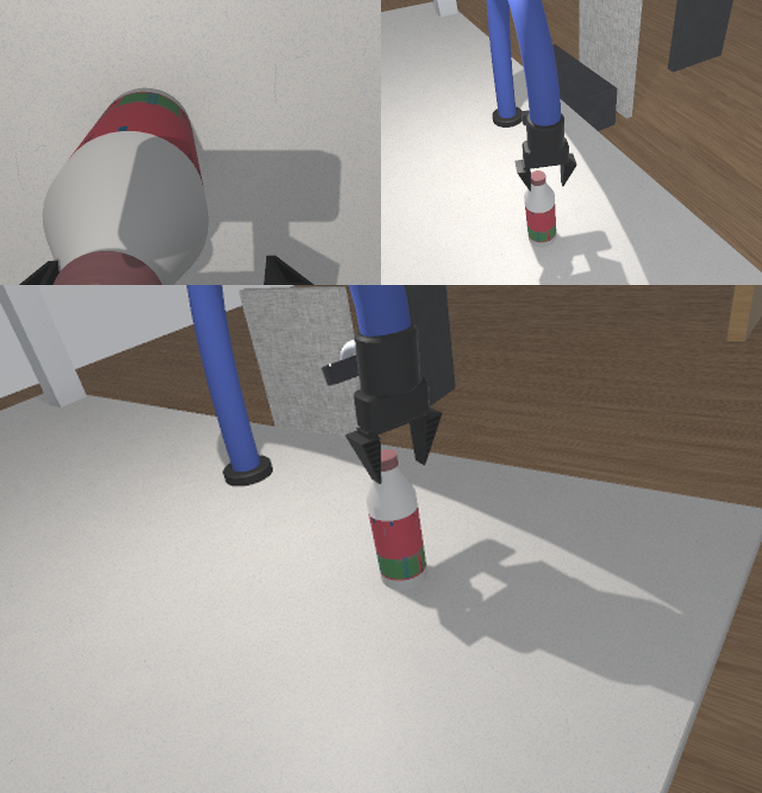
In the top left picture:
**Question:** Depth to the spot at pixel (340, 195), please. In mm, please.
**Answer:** 275 mm

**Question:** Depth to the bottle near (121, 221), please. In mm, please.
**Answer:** 107 mm

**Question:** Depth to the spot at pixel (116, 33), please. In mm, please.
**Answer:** 234 mm

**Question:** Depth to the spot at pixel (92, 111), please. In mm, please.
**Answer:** 248 mm

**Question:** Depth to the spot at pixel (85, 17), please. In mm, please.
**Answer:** 230 mm

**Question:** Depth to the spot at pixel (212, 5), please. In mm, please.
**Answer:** 232 mm

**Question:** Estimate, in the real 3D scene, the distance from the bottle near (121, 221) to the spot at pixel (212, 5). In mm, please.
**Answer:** 167 mm

